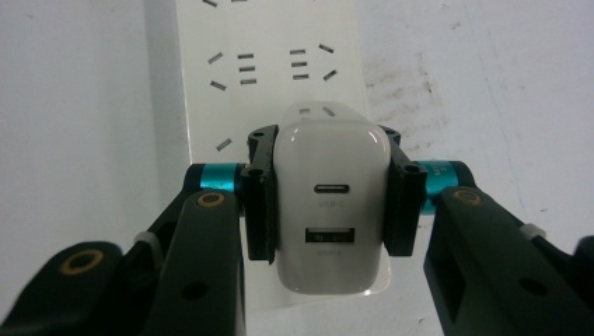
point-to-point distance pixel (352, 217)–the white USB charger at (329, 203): 0.008 m
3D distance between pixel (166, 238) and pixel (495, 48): 0.214 m
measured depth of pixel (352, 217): 0.090 m
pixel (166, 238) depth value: 0.076 m
